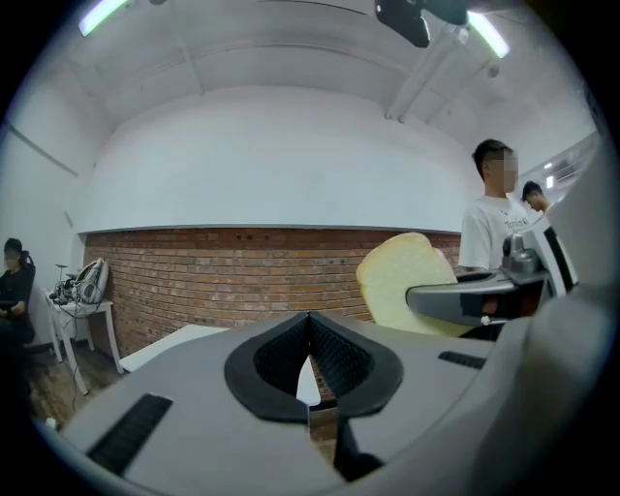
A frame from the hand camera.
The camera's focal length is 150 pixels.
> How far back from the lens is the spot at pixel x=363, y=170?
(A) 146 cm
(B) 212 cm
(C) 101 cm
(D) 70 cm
C
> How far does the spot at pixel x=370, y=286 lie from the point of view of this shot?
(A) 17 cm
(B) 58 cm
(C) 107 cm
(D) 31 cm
A
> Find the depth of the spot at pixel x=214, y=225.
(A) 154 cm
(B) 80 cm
B
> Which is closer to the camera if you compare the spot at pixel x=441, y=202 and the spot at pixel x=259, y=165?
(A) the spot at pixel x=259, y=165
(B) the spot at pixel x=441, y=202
A
